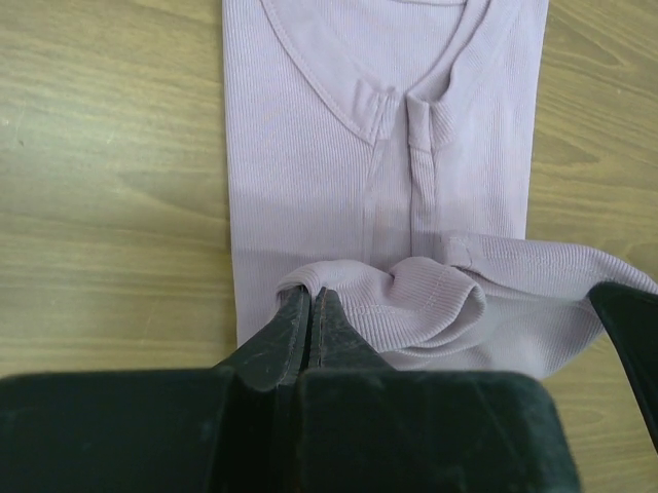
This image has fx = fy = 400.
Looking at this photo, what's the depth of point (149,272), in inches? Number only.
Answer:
7.8
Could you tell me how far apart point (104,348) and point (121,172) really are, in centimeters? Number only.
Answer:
8.7
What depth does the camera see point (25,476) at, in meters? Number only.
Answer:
0.030
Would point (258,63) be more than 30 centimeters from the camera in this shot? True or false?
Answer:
False.
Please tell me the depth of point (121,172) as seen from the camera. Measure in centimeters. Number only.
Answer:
18.8
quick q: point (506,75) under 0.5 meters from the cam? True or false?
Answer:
True.
